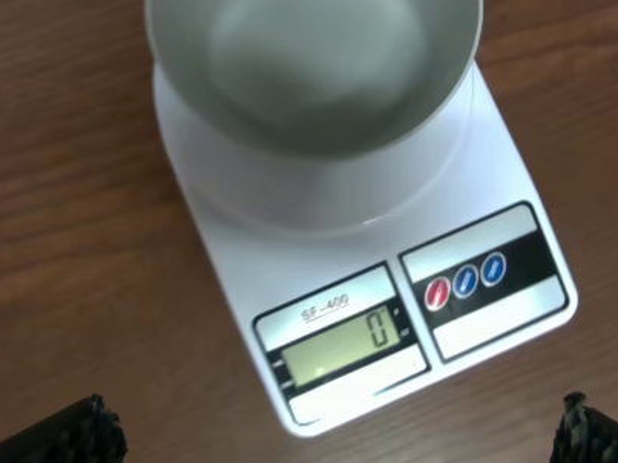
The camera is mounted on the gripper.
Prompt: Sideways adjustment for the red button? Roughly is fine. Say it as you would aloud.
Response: Five centimetres right

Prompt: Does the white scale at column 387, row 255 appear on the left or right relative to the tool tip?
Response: Right

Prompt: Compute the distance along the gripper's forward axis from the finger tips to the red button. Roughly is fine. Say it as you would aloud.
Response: Thirteen centimetres

